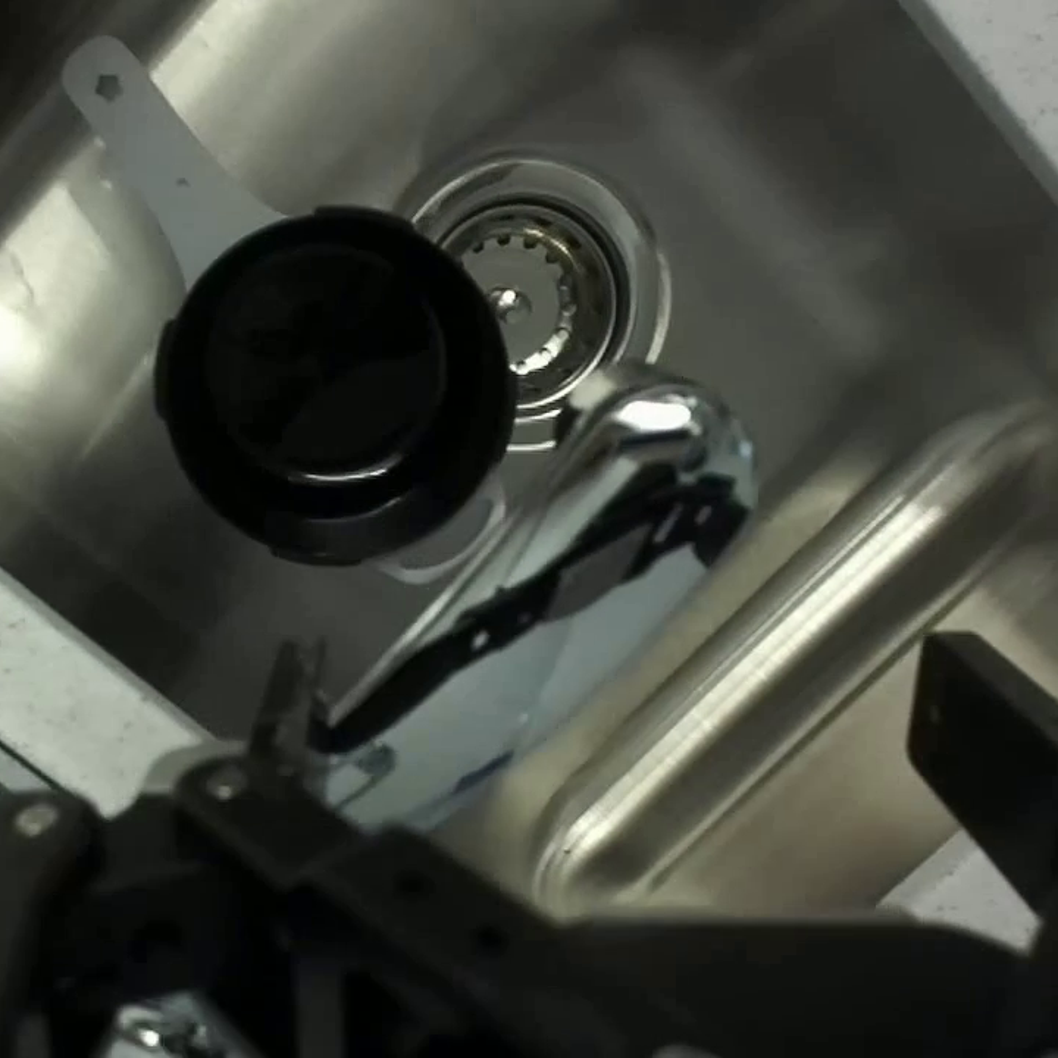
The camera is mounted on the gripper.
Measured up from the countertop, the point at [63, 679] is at 0.0 cm.
